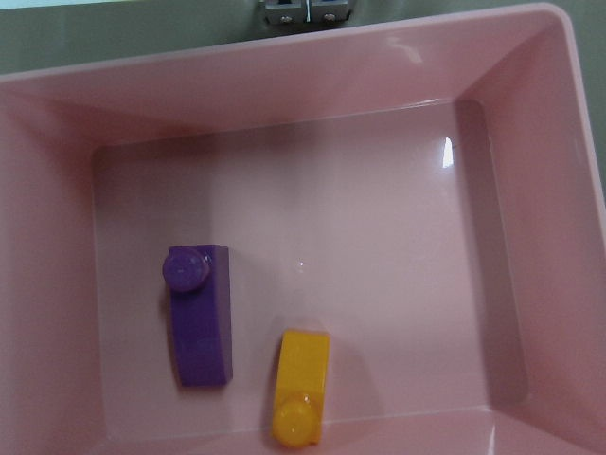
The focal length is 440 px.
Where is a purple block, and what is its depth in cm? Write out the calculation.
Pixel: (194, 270)
Edge pixels: (195, 246), (200, 385)
Size in the image = √((200 − 195)² + (385 − 246)²) = 139 px
True size ≈ 9.3 cm
Distance = focal length × true size / size in the image = 440 × 9.3 / 139 = 29.4 cm
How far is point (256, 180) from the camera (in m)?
0.33
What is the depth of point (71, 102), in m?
0.28
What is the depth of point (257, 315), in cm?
31.6
